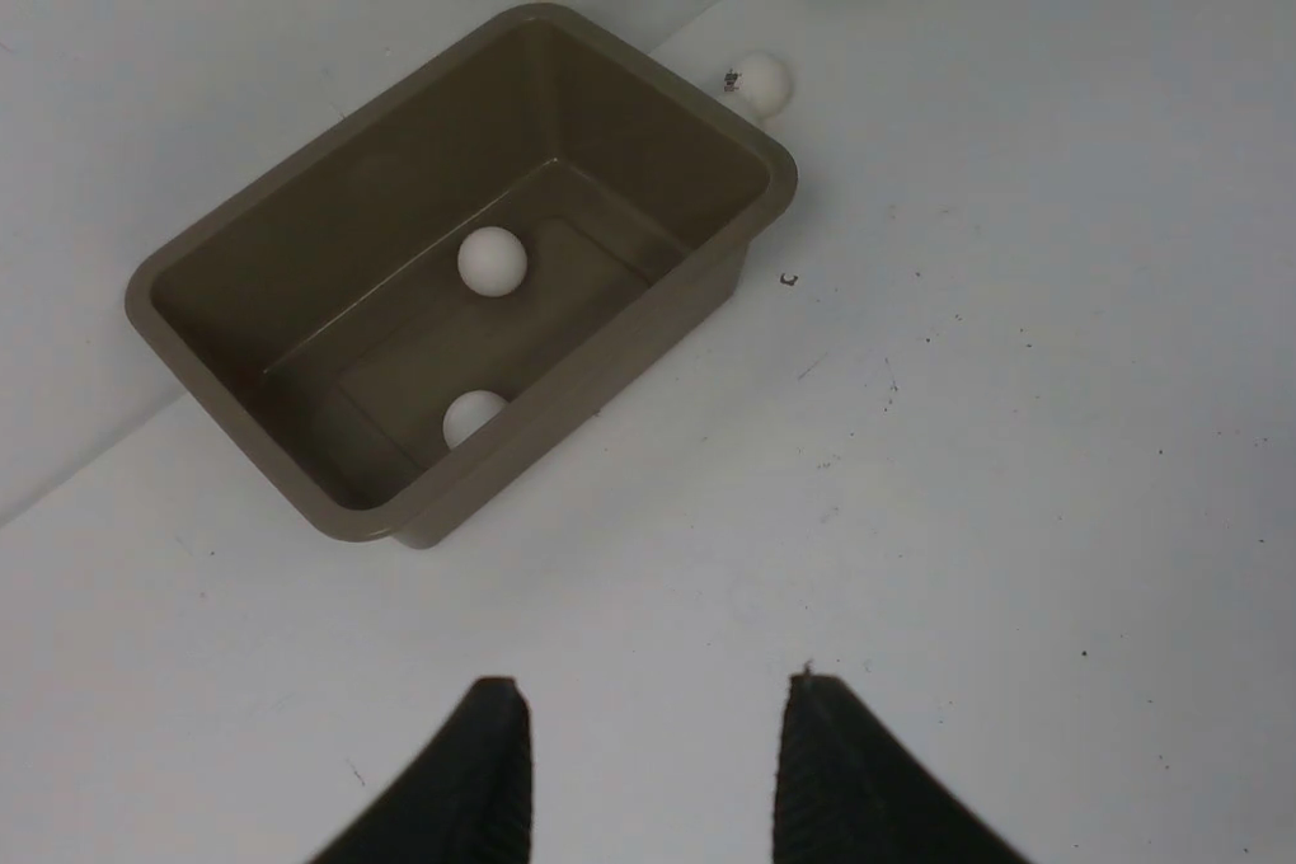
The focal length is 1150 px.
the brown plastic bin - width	0.21m
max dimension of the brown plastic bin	0.30m
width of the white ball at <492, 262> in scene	0.04m
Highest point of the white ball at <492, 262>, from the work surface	0.04m
